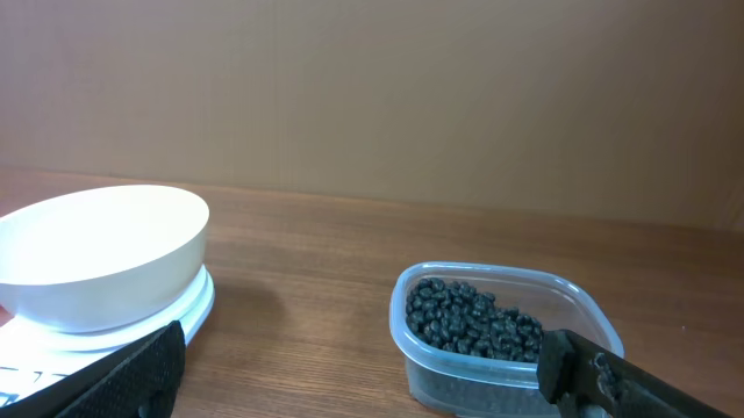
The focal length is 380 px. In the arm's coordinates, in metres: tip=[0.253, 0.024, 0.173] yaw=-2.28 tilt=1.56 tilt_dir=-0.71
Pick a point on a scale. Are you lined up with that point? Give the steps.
Scale: at (44, 354)
Going straight down, the gripper lands: below the picture
Error right in the picture ≈ -0.237 m
Error up in the picture ≈ 0.137 m
Picture right, in the arm's axes = (cos(yaw), sin(yaw)) = (cos(-2.28), sin(-2.28)) = (-0.651, -0.759)
Picture up, in the arm's axes = (-sin(yaw), cos(yaw)) = (0.759, -0.651)
Move = error right × picture right + error up × picture up = -0.237 × (-0.651, -0.759) + 0.137 × (0.759, -0.651) = (0.258, 0.091) m
Goal = tip + move = (0.253, 0.024) + (0.258, 0.091) = (0.511, 0.115) m
Length of the move = √(0.258² + 0.091²) = 0.274 m
Lined up (within 0.02 m)? 0.274 ≥ 0.02, so no
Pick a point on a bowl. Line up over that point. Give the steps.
Bowl: at (101, 245)
Going straight down, the gripper lands: below the picture
Error right in the picture ≈ -0.256 m
Error up in the picture ≈ 0.244 m
Picture right, in the arm's axes = (cos(yaw), sin(yaw)) = (cos(-2.28), sin(-2.28)) = (-0.651, -0.759)
Picture up, in the arm's axes = (-sin(yaw), cos(yaw)) = (0.759, -0.651)
Move = error right × picture right + error up × picture up = -0.256 × (-0.651, -0.759) + 0.244 × (0.759, -0.651) = (0.352, 0.035) m
Goal = tip + move = (0.253, 0.024) + (0.352, 0.035) = (0.605, 0.059) m
Length of the move = √(0.352² + 0.035²) = 0.354 m
Lined up before the move (within 0.02 m)? 0.354 ≥ 0.02, so no
